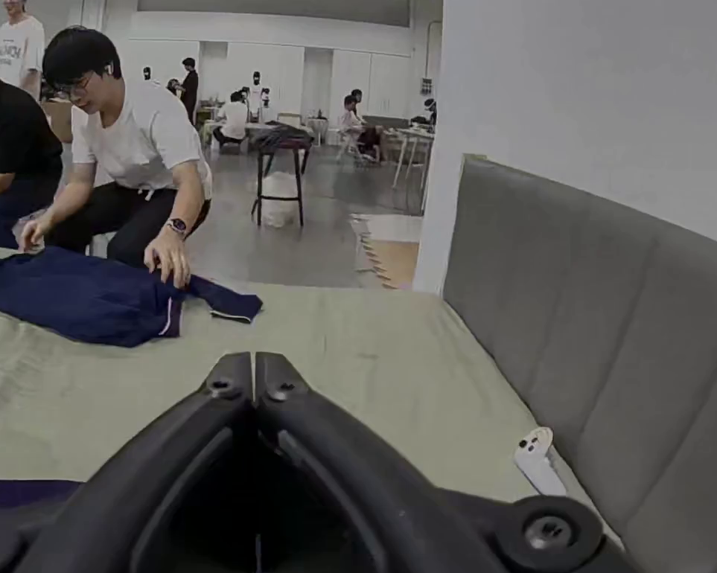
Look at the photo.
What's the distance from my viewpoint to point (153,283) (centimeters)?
88.0
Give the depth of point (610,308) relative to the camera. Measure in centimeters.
55.0
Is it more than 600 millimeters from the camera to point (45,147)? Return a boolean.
True
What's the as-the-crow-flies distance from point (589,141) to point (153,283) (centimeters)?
92.6
